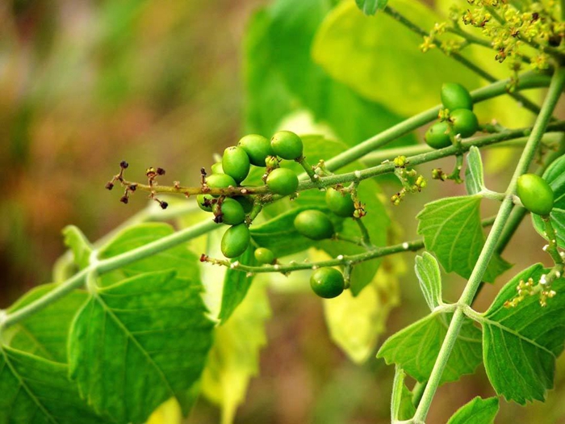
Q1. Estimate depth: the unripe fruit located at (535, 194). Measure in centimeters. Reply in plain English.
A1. In this image, the depth of the unripe fruit located at (535, 194) is roughly 23 centimeters.

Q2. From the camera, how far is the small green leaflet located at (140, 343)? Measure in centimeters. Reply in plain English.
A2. The small green leaflet located at (140, 343) has a depth from the camera of 30 centimeters.

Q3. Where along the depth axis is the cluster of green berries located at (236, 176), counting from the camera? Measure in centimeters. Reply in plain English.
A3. The estimated depth of the cluster of green berries located at (236, 176) from the camera is 23 centimeters.

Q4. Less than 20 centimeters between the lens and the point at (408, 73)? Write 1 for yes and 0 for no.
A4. 0

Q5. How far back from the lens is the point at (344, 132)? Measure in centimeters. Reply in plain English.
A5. Measured from the camera, the point at (344, 132) is 41 centimeters away.

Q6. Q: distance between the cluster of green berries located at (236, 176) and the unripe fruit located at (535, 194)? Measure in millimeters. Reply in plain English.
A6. Taking depth into account, the cluster of green berries located at (236, 176) and the unripe fruit located at (535, 194) are 65 millimeters apart.

